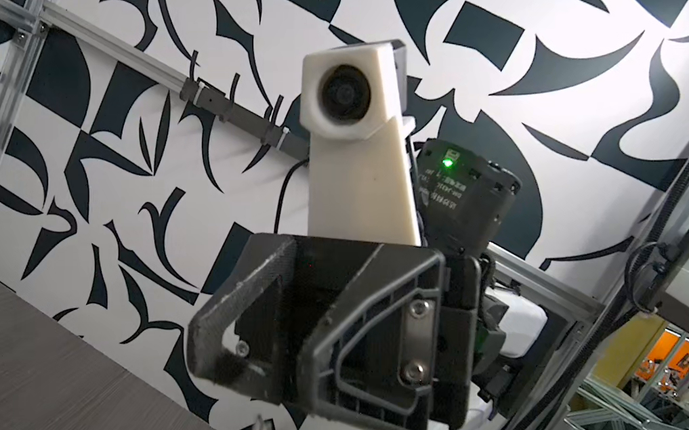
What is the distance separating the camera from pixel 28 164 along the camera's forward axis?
2.477ft

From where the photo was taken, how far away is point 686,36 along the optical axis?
29.43 inches

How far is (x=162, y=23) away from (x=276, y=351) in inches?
28.71

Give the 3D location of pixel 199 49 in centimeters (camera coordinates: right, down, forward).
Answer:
(-24.7, -26.0, 74.6)

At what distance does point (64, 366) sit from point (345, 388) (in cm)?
65.8

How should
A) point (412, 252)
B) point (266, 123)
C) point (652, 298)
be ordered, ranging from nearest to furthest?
point (412, 252)
point (652, 298)
point (266, 123)

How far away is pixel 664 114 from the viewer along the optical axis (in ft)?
2.464

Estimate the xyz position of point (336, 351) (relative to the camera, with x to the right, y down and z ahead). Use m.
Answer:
(-0.003, 0.038, 0.137)

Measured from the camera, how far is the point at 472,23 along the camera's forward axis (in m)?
0.746

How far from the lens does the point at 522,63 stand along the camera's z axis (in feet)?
2.454

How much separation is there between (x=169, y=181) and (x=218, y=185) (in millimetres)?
90

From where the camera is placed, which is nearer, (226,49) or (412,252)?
(412,252)

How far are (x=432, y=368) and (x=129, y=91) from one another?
0.751 meters

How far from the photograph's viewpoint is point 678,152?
0.753 metres

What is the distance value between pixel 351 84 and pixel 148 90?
67.5cm

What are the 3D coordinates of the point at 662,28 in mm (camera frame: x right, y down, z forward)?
(419, -234, 747)

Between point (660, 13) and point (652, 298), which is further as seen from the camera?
point (660, 13)

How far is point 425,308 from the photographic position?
17.4 cm

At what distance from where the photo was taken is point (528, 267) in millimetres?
740

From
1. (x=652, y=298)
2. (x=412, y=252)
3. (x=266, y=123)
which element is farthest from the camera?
(x=266, y=123)

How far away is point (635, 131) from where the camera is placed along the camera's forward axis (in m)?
0.752

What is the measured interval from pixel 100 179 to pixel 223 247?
25.8cm

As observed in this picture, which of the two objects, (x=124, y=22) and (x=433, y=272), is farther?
(x=124, y=22)
